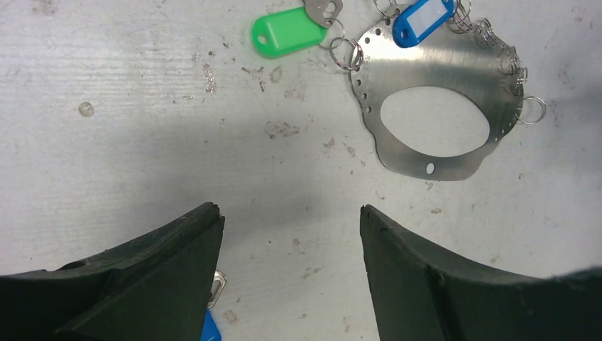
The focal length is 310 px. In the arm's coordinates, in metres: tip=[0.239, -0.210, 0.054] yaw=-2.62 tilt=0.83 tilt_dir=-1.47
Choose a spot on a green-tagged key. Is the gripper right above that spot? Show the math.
Green-tagged key: pixel (285, 32)
Where the gripper would land: (262, 192)
Error right in the picture ≈ 0.012 m
Error up in the picture ≈ 0.093 m
Picture right, in the arm's axes = (cos(yaw), sin(yaw)) = (cos(-2.62), sin(-2.62)) = (-0.867, -0.498)
Picture up, in the arm's axes = (-sin(yaw), cos(yaw)) = (0.498, -0.867)
Move = error right × picture right + error up × picture up = 0.012 × (-0.867, -0.498) + 0.093 × (0.498, -0.867) = (0.036, -0.087) m
New position = tip + move = (0.239, -0.210) + (0.036, -0.087) = (0.275, -0.297) m
Length of the move = √(0.036² + (-0.087)²) = 0.094 m
Lined up (within 0.02 m)? 0.094 ≥ 0.02, so no
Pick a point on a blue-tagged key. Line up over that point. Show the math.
Blue-tagged key: pixel (425, 15)
Where the gripper would land: (262, 192)
Error right in the picture ≈ 0.111 m
Error up in the picture ≈ 0.114 m
Picture right, in the arm's axes = (cos(yaw), sin(yaw)) = (cos(-2.62), sin(-2.62)) = (-0.867, -0.498)
Picture up, in the arm's axes = (-sin(yaw), cos(yaw)) = (0.498, -0.867)
Move = error right × picture right + error up × picture up = 0.111 × (-0.867, -0.498) + 0.114 × (0.498, -0.867) = (-0.039, -0.154) m
New position = tip + move = (0.239, -0.210) + (-0.039, -0.154) = (0.200, -0.364) m
Length of the move = √((-0.039)² + (-0.154)²) = 0.159 m
Lined up before moving (within 0.02 m)? 0.159 ≥ 0.02, so no
